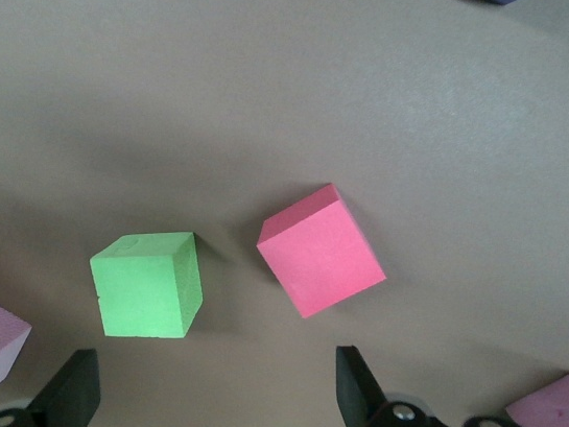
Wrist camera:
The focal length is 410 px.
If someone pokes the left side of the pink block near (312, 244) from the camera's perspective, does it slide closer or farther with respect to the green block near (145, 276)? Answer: farther
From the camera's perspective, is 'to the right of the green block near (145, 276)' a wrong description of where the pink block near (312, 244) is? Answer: no
